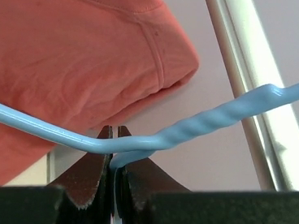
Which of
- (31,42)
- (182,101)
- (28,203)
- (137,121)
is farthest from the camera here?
(137,121)

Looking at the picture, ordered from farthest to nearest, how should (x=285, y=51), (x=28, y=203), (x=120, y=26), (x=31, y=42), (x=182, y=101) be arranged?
(x=182, y=101)
(x=285, y=51)
(x=31, y=42)
(x=120, y=26)
(x=28, y=203)

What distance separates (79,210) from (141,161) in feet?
0.197

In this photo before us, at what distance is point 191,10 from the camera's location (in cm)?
45.8

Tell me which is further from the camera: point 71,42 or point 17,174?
point 17,174

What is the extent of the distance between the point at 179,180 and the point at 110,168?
342 mm

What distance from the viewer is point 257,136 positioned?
0.425 feet

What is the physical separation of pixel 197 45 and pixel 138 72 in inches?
4.03

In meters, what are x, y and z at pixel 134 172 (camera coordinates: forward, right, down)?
(0.091, -0.004, 0.017)

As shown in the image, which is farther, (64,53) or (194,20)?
(194,20)

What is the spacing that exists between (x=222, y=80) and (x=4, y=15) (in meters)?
0.265

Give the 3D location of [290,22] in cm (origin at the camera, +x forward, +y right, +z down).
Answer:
(36.4, 15.7, -10.1)

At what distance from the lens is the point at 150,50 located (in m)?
0.357

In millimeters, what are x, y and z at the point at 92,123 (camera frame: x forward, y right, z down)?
(483, -87, 18)

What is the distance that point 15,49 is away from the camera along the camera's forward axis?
354mm

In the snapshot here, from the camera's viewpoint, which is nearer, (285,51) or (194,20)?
(285,51)

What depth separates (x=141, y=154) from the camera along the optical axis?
10.2 cm

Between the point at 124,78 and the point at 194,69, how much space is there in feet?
0.287

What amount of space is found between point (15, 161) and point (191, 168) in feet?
0.911

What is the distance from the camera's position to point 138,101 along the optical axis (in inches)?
18.11

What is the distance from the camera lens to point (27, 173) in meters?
0.522

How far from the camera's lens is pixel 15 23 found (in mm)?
310

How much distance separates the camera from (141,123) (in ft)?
1.590
